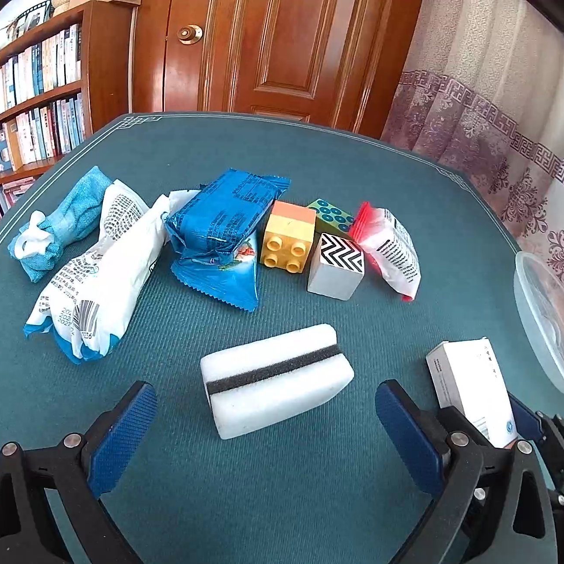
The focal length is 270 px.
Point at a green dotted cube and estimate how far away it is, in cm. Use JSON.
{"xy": [331, 215], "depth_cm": 21.4}
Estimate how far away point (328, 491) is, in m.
0.108
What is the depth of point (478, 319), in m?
0.193
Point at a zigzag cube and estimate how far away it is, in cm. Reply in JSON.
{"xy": [338, 267], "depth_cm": 15.8}
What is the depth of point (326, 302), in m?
0.178
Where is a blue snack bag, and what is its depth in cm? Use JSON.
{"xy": [218, 217], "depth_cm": 14.4}
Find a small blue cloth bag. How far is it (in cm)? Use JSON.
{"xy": [62, 226], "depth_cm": 15.3}
